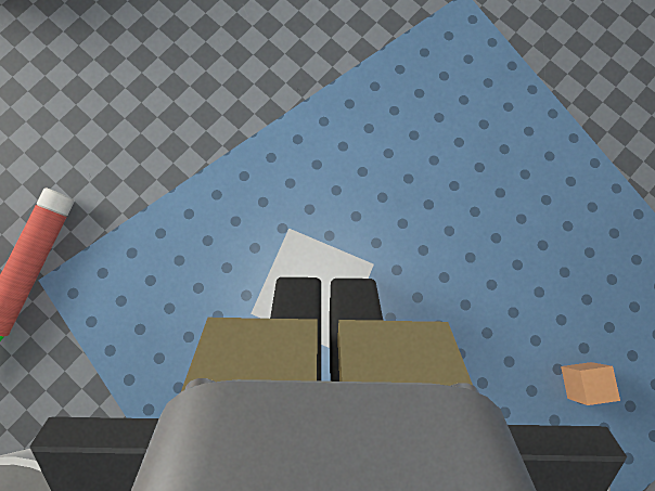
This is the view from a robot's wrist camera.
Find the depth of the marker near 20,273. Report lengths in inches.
I'd say 10.1 inches.

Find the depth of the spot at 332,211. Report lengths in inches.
I'd say 11.3 inches.

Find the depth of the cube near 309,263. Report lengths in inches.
I'd say 9.1 inches.

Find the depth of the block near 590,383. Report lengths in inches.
I'd say 10.1 inches.

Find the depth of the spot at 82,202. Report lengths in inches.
I'd say 11.1 inches.

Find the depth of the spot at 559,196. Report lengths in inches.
I'd say 11.5 inches.

